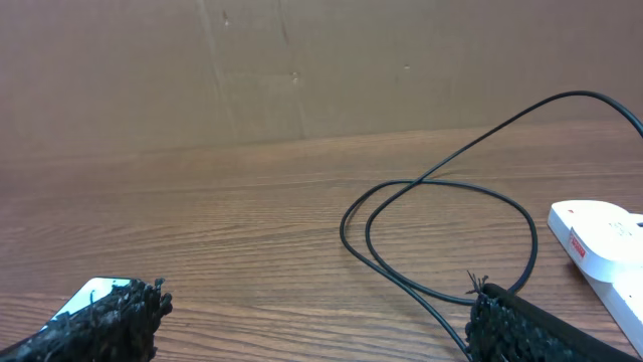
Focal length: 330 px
1. Lateral offset direction of the white adapter relative to the TCP: left or right?
Right
2. Could you estimate how far the white adapter is from the camera? No need to be exact. Don't use digits.
Twenty-six centimetres
